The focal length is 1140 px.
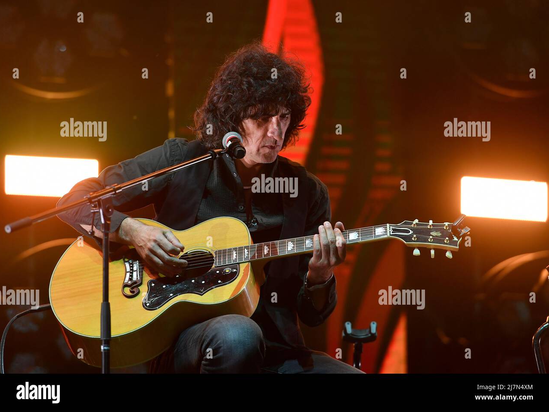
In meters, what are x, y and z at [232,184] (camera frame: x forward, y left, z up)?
(6.13, 0.23, 0.12)

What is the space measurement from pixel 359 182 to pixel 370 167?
128 mm

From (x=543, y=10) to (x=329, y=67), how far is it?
1609 mm

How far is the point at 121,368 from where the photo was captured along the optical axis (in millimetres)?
5383

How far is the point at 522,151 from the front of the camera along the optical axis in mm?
8187

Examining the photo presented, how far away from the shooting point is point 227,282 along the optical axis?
5.29 metres

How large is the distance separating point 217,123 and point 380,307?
2.18 m

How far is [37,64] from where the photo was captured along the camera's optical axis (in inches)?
286

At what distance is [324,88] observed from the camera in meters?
7.95

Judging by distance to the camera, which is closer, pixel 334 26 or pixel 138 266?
pixel 138 266

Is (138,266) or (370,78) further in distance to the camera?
(370,78)

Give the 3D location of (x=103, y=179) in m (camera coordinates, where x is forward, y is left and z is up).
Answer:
(6.00, 0.90, 0.14)

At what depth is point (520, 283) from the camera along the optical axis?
796 centimetres

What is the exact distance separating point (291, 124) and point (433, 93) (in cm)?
177

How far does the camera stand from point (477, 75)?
813 centimetres

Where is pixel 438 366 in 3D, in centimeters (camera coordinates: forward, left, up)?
(779, -112, -110)

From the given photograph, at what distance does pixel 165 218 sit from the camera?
5.94 m

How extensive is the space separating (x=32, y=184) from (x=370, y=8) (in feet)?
8.68

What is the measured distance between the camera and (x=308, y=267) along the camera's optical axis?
579 centimetres

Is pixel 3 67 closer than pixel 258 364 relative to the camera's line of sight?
No

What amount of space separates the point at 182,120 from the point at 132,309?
2.49 m
